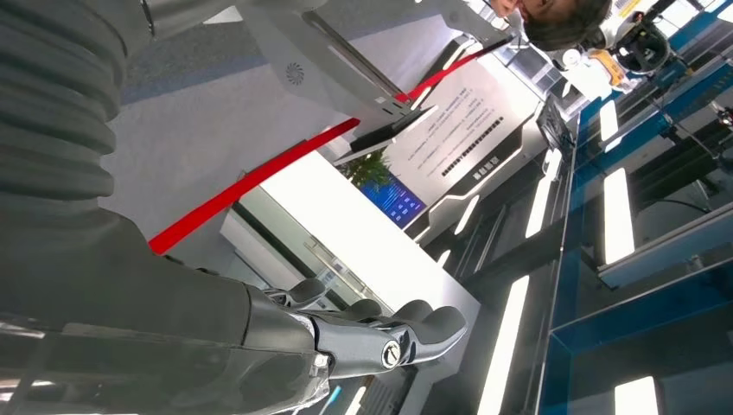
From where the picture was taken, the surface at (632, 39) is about 1.92 meters away.
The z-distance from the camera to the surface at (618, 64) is 1.98 meters.
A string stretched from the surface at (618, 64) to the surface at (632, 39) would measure 0.12 meters.
